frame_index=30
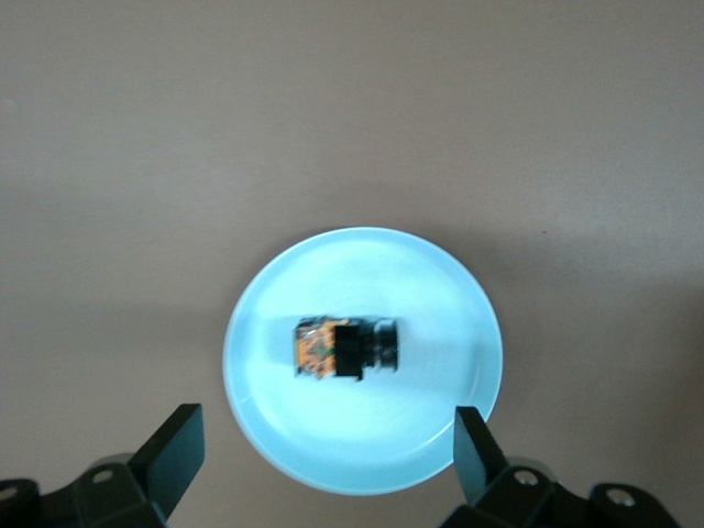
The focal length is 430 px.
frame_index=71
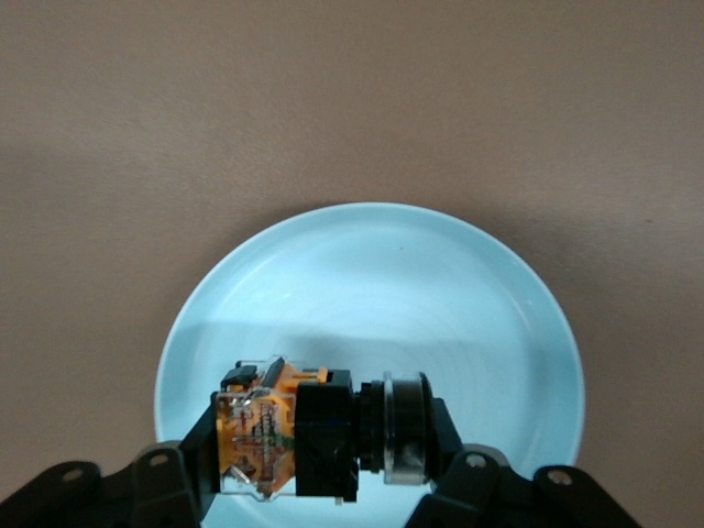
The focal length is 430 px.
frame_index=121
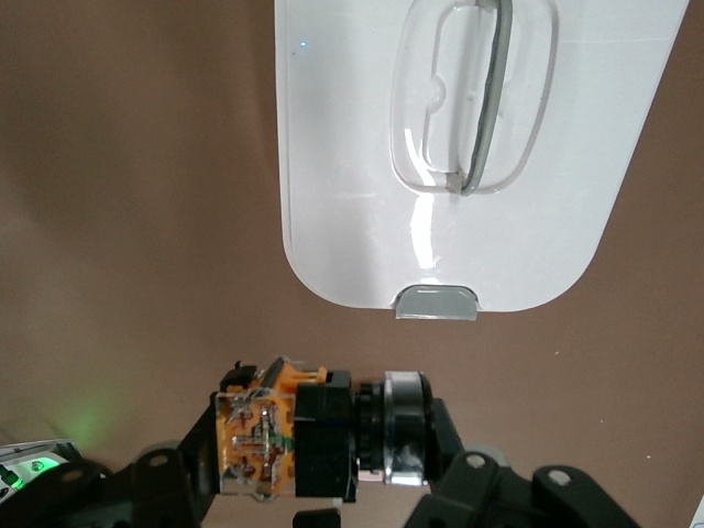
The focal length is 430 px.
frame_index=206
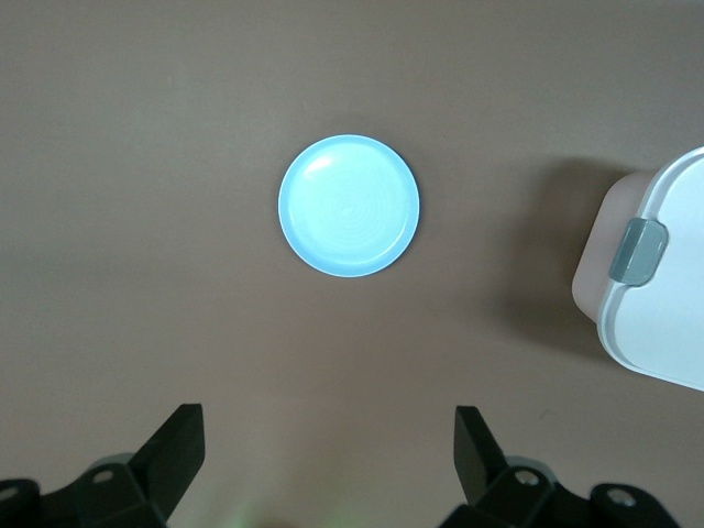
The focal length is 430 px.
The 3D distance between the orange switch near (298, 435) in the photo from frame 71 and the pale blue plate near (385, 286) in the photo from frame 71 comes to 3 inches.
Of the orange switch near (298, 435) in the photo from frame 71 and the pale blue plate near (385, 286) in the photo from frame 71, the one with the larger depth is the pale blue plate.
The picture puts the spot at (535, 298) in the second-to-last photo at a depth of 13 inches.
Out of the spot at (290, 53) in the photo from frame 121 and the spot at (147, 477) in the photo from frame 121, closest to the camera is the spot at (147, 477) in the photo from frame 121.
